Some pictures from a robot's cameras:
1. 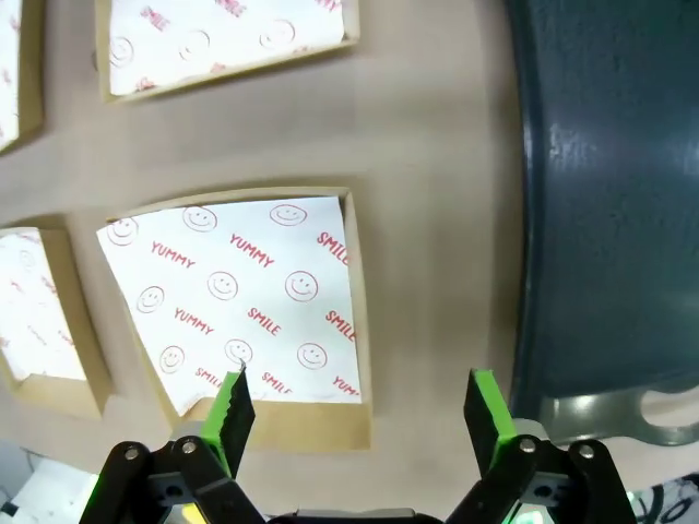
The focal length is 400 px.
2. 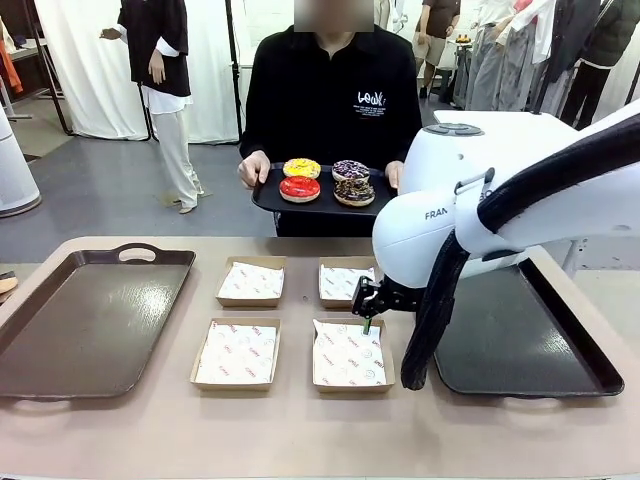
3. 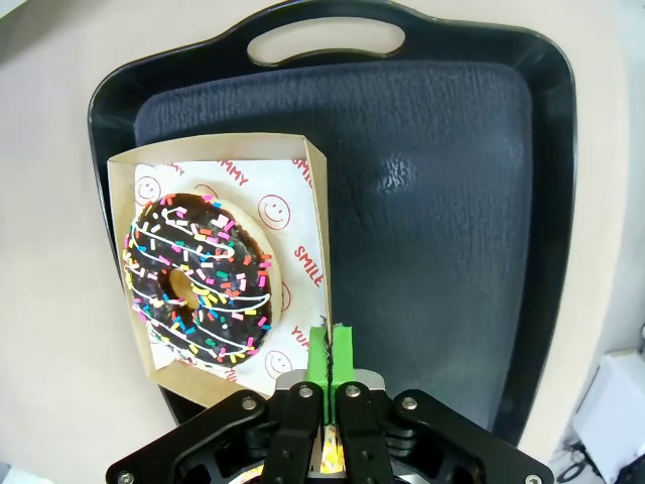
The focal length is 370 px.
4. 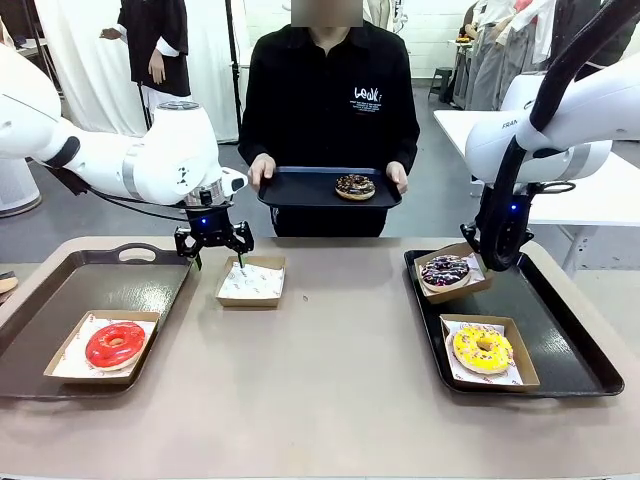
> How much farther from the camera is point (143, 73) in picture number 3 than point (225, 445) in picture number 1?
6.8cm.
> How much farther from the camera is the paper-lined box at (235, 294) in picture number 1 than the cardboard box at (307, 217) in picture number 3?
5.5cm.
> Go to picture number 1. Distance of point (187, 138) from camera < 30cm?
Yes.
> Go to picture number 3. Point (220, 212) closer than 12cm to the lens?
No.
